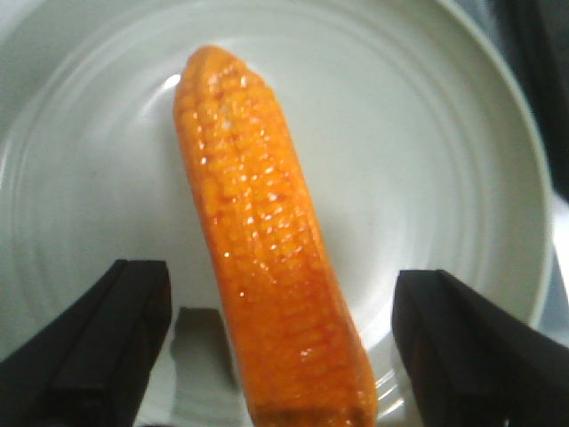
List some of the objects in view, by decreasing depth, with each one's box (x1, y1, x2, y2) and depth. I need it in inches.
- white plate: [0, 0, 550, 426], 6.5 in
- orange toy corn: [174, 46, 377, 427], 4.6 in

